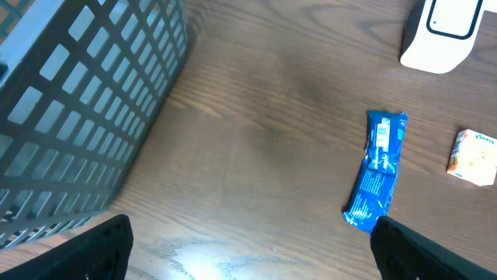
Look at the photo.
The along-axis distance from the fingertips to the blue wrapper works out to 23.8 centimeters.
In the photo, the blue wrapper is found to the right of the gripper.
